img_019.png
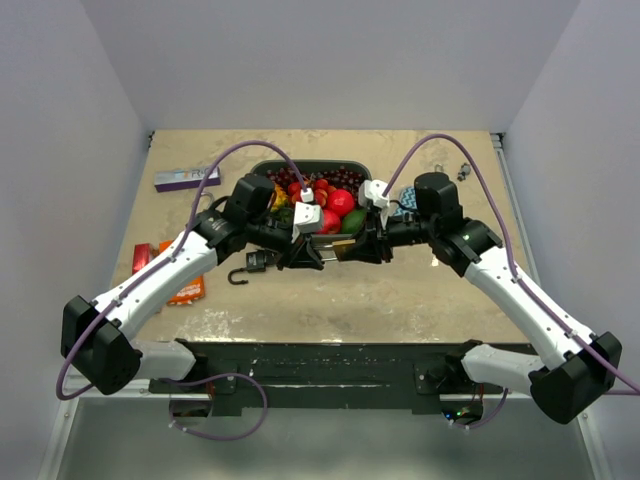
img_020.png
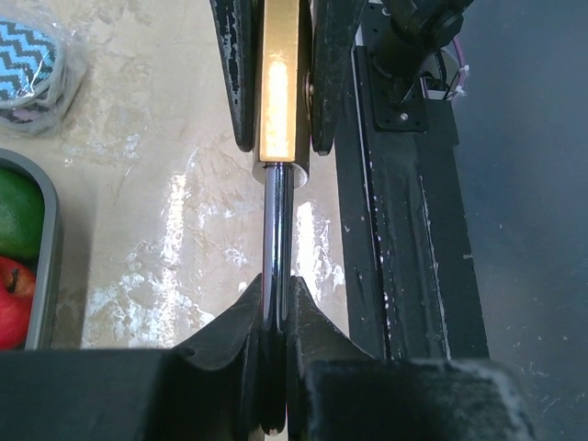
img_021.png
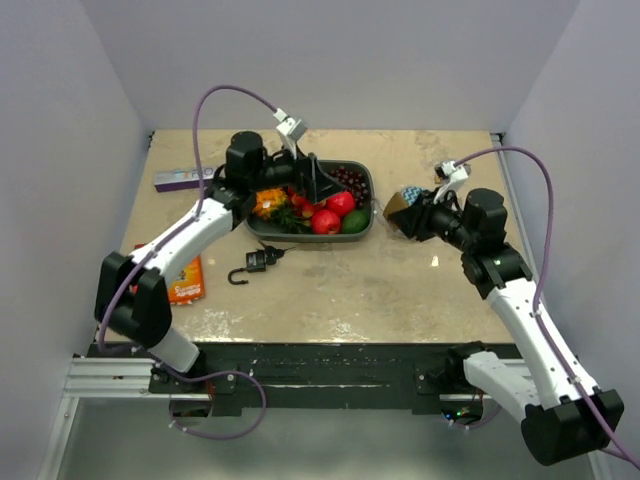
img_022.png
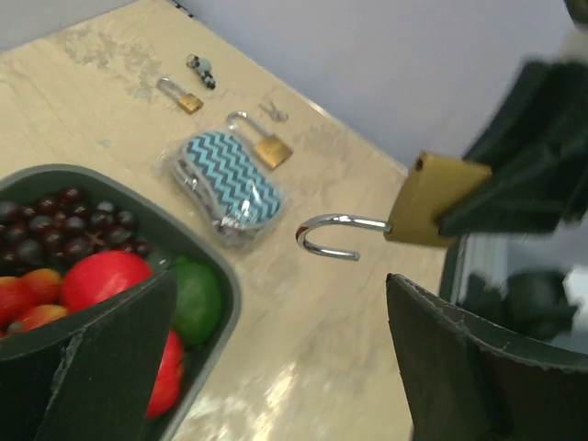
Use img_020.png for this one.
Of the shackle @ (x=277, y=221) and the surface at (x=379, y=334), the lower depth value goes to the shackle @ (x=277, y=221).
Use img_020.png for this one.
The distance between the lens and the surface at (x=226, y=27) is 8.6 centimeters.
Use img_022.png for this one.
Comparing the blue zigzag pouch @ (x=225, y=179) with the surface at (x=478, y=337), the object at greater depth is the blue zigzag pouch @ (x=225, y=179).
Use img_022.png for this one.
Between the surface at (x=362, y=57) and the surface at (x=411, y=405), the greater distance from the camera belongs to the surface at (x=362, y=57).
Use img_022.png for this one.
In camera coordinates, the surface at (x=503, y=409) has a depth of 6.5 centimeters.
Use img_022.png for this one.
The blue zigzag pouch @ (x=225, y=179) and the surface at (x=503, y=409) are 40.2 centimeters apart.
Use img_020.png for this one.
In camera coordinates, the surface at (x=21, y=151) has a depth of 35.4 centimeters.
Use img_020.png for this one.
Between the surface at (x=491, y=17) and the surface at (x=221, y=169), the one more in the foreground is the surface at (x=221, y=169).
